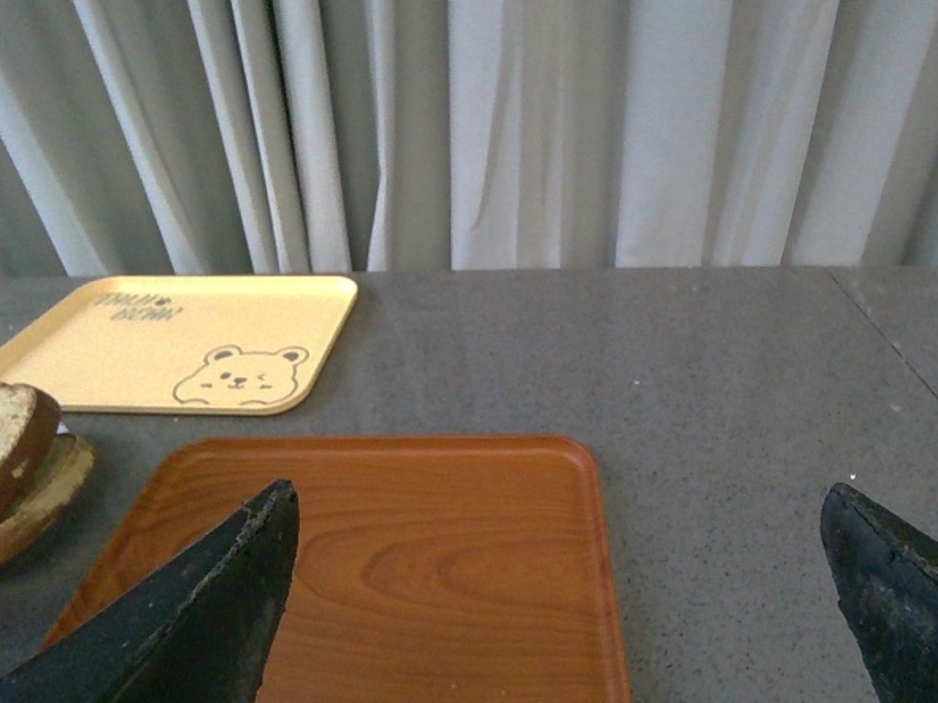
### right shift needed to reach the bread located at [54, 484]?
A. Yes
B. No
B. No

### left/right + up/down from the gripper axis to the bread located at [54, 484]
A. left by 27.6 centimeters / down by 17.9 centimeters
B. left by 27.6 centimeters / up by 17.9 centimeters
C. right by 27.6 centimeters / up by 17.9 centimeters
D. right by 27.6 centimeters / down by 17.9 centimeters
A. left by 27.6 centimeters / down by 17.9 centimeters

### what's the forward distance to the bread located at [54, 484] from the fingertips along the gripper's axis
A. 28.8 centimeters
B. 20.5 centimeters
B. 20.5 centimeters

